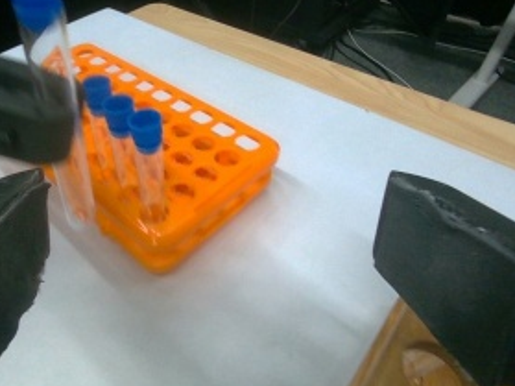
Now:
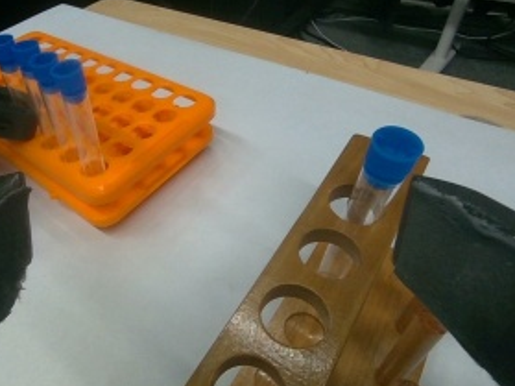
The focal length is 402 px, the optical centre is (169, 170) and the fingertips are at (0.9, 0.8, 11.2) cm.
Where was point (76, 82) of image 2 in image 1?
[154, 136]
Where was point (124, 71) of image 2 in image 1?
[182, 99]
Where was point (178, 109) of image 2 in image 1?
[241, 152]
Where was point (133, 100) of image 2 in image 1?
[194, 135]
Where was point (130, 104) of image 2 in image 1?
[190, 139]
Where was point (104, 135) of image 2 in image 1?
[162, 173]
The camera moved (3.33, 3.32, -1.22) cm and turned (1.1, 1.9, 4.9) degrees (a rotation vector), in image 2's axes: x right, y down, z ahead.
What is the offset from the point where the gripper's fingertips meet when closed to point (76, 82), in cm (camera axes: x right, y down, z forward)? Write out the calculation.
In image 1: (154, 136)
Lens distortion: small
With the camera's turn undone = (154, 136) rotated by (-1.1, -1.9, -4.9) degrees = (138, 146)
Shift in y = 146 - 82 = 64 px
Pixels from centre = 146 - 170 = -24 px
Depth = (focal length · move down - pixels from centre · move ahead) / shift = (402 · 3.32 - (-24) · (-1.22)) / 64 = (1334.64 - 29.28) / 64 = 1305.36 / 64 = 20.4 cm
Right of the camera = (x - centre x) · depth / focal length = (76 - 169) · 20.4 / 402 = -4.7 cm
Down from the camera = (y - centre y) · depth / focal length = (82 - 170) · 20.4 / 402 = -4.5 cm
Offset = (right, down, depth) - fingertips = (-4.7, -4.5, 20.4) - (0.9, 0.8, 11.2) = (-5.6, -5.3, 9.2) cm
Would the fingertips close on that exact spot? no
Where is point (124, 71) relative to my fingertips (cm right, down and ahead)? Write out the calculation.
In image 1: (182, 99)
Lens distortion: small
With the camera's turn undone = (182, 99) rotated by (-1.1, -1.9, -4.9) degrees = (163, 107)
Shift in x = 163 - 124 = 39 px
Pixels from centre = 163 - 169 = -6 px
Depth = (focal length · move right - pixels from centre · move ahead) / shift = (402 · 3.33 - (-6) · (-1.22)) / 39 = (1338.66 - 7.32) / 39 = 1331.34 / 39 = 34.1 cm
Right of the camera = (x - centre x) · depth / focal length = (124 - 169) · 34.1 / 402 = -3.8 cm
Down from the camera = (y - centre y) · depth / focal length = (71 - 170) · 34.1 / 402 = -8.4 cm
Offset = (right, down, depth) - fingertips = (-3.8, -8.4, 34.1) - (0.9, 0.8, 11.2) = (-4.7, -9.2, 22.9) cm
Would the fingertips close on that exact spot? no
